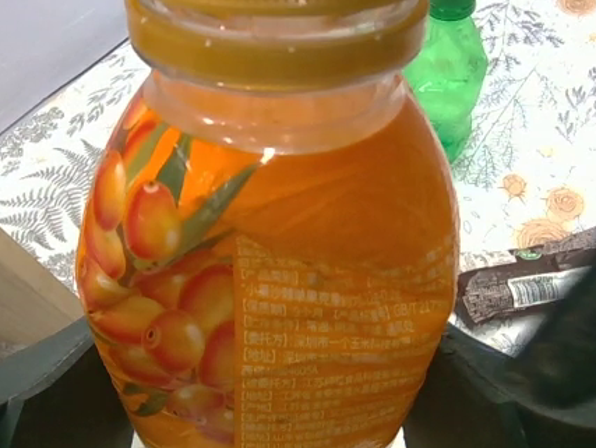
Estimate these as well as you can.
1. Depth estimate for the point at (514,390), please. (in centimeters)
8.3 centimeters
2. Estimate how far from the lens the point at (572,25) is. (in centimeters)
53.0 centimeters
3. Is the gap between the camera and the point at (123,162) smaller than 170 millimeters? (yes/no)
Yes
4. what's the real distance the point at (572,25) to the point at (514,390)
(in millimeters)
545 millimeters
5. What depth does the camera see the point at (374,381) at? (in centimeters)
9.3 centimeters
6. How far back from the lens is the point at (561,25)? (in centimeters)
53.1 centimeters
